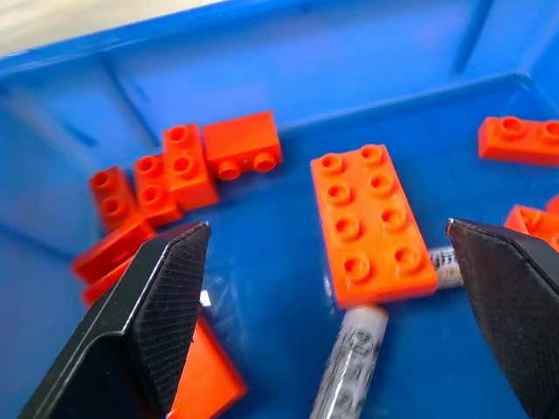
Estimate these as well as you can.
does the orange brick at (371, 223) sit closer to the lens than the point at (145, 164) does yes
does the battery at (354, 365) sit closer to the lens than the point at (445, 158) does yes
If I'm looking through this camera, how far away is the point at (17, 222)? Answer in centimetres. 12.7 cm
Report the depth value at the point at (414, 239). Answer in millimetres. 123 mm
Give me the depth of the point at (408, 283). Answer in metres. 0.116 m
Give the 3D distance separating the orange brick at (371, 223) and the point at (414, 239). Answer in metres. 0.016 m
